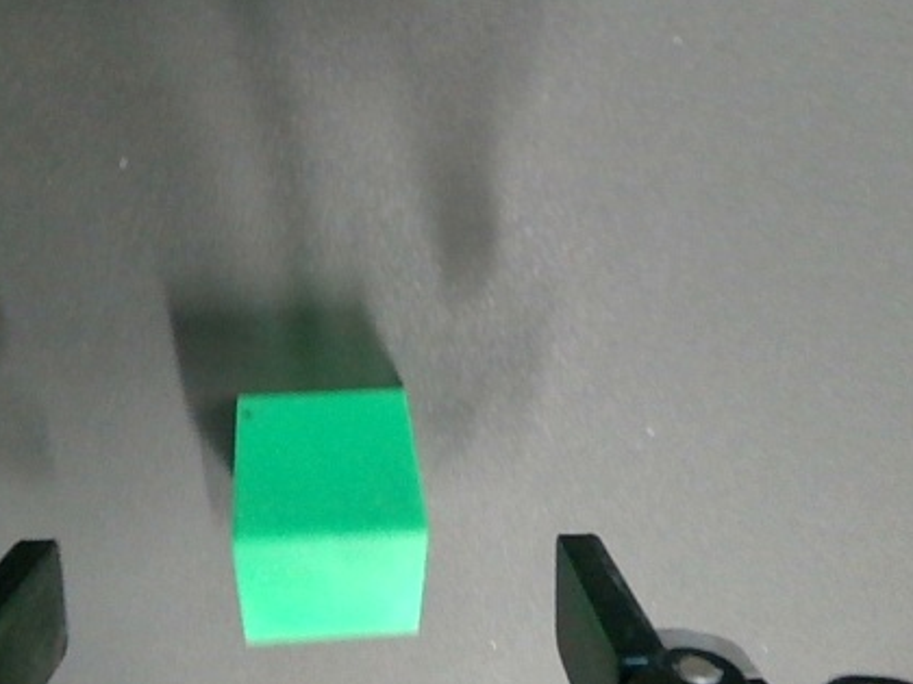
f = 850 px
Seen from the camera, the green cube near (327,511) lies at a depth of 0.151 m.
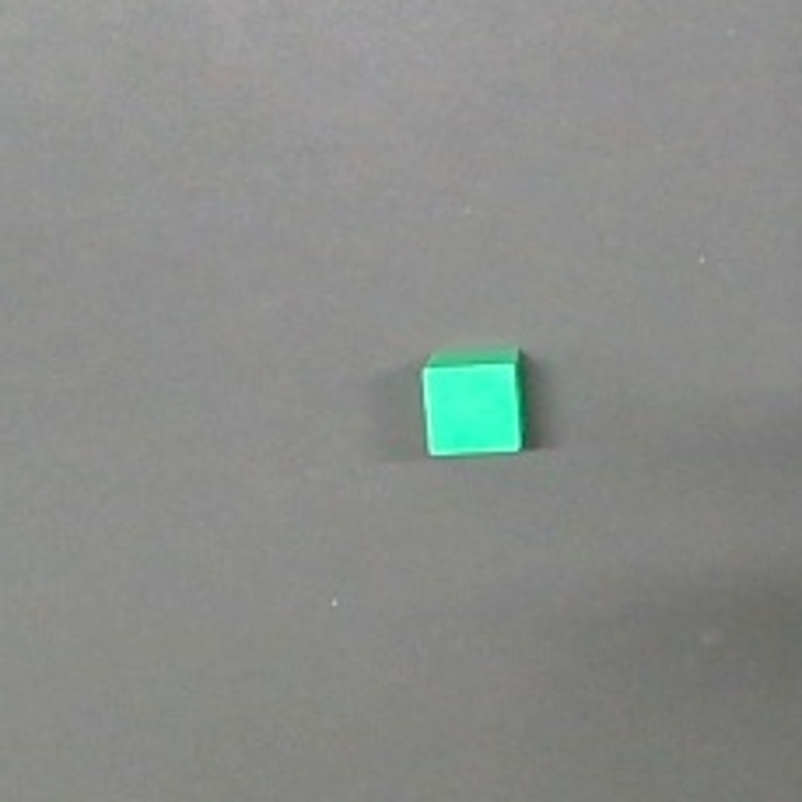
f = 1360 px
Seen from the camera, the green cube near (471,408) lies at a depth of 0.532 m.
